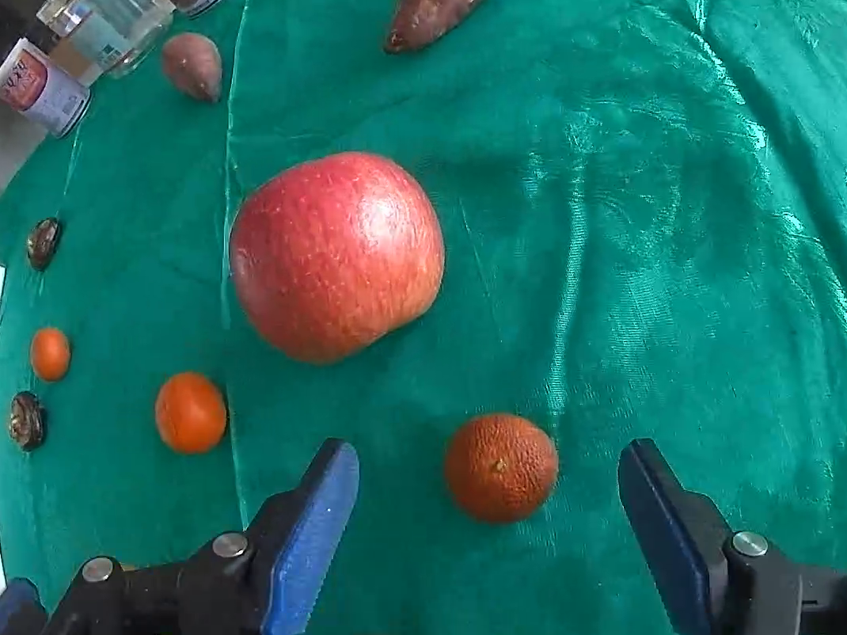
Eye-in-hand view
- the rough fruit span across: 32 millimeters
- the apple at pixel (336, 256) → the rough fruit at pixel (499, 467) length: 69 millimeters
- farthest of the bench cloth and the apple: the bench cloth
